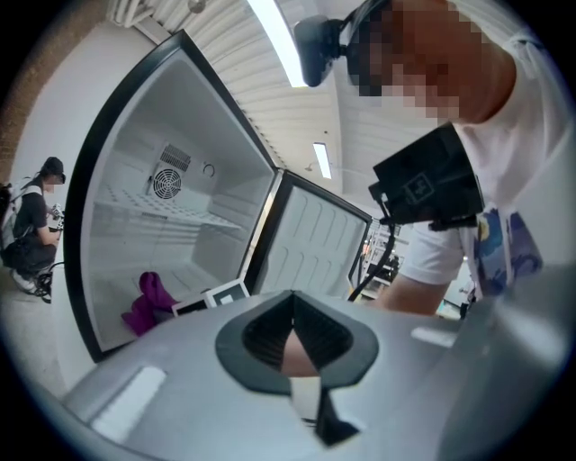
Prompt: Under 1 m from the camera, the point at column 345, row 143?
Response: no

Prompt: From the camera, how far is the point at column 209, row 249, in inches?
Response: ~16.1 in

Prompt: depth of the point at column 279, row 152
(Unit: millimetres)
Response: ~3381 mm

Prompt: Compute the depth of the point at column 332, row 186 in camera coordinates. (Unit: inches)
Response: ~155.0 in

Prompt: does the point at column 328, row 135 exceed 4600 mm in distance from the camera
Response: no

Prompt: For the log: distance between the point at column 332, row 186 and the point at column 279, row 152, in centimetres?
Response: ~185.2 cm

